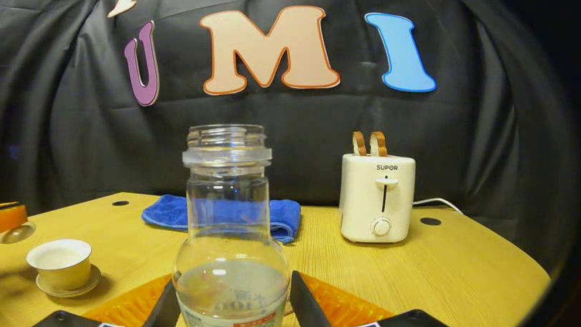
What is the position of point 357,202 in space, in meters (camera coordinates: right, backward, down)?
(0.114, -0.363, 0.071)

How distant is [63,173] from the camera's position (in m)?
0.634

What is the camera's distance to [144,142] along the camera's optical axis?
2.137 ft

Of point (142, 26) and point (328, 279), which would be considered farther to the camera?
point (142, 26)

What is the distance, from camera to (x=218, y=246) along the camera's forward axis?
0.087 meters

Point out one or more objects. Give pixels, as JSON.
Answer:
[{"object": "pale glazed teacup", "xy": [60, 263]}, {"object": "glass water bottle", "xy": [231, 258]}]

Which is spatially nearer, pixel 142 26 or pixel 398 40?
pixel 398 40

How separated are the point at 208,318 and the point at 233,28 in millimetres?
745

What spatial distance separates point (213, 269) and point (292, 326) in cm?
14.2

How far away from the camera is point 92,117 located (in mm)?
622

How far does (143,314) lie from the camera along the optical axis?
0.225ft

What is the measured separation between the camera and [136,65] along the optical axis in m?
0.606

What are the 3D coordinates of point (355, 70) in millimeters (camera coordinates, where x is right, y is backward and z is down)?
(183, -541, -273)

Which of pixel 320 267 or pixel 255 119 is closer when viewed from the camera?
pixel 320 267

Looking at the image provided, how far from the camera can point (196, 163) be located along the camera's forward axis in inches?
3.35

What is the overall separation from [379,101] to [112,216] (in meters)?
0.762

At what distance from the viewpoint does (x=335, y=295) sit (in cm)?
11.0
